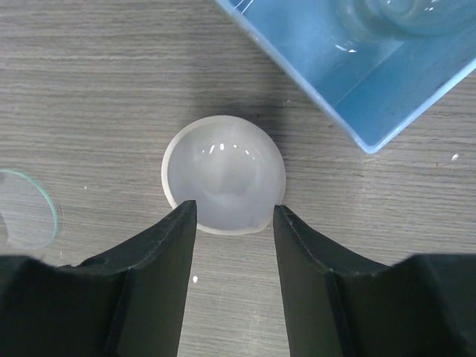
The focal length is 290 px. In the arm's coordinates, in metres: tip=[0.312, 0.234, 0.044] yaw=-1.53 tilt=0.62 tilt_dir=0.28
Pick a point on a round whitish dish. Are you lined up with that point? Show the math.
Round whitish dish: at (223, 175)
Where the gripper would land, going straight down: (238, 203)
Gap right in the image ≈ -0.008 m
Gap up in the image ≈ 0.015 m
Image right, in the arm's axes = (cos(yaw), sin(yaw)) = (cos(-1.53), sin(-1.53)) = (0.041, -0.999)
Image up, in the arm's axes = (-sin(yaw), cos(yaw)) = (0.999, 0.041)
Move = gap right × image right + gap up × image up = -0.008 × (0.041, -0.999) + 0.015 × (0.999, 0.041) = (0.015, 0.009) m
Goal = tip + move = (0.312, 0.234) + (0.015, 0.009) = (0.327, 0.243) m
Distance to move = √(0.015² + 0.009²) = 0.017 m
Lined up (within 0.02 m)? 0.017 < 0.02, so yes
